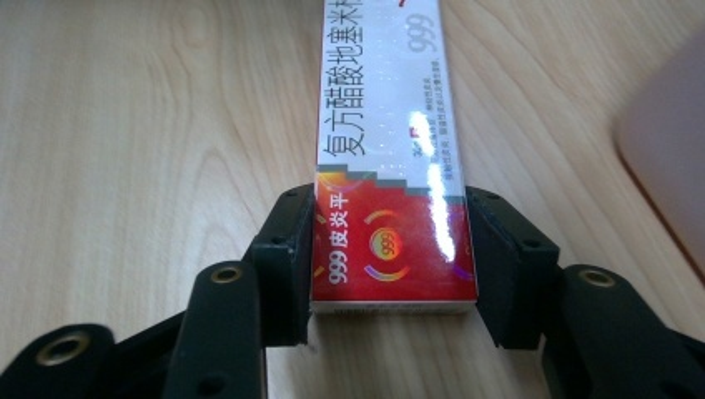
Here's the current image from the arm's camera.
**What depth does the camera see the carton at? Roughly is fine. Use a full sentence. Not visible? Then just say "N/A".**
Looking through the camera, the carton is about 93 millimetres away.

